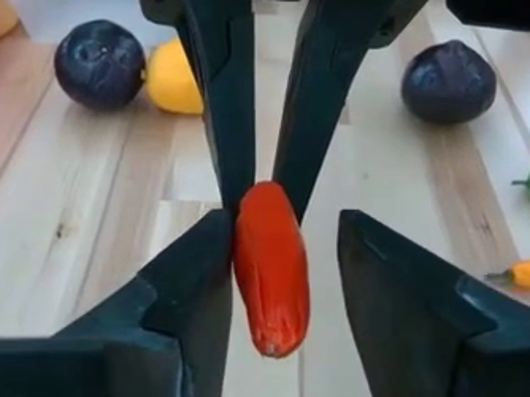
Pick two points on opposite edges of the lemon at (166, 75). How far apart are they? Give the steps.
Real size ≈ 5.1 cm
Edges: (156, 48), (181, 114)
Size in pixels = √((181 − 156)² + (114 − 48)²) = 71 px
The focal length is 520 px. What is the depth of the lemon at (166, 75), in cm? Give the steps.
Depth = focal length × real size / size in pixels = 520 × 5.1 / 71 = 37.4 cm
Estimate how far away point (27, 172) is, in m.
0.36
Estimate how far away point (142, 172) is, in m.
0.35
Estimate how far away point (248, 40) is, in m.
0.12
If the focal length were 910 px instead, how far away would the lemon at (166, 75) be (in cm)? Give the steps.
Depth = focal length × real size / size in pixels = 910 × 5.1 / 71 = 65.4 cm
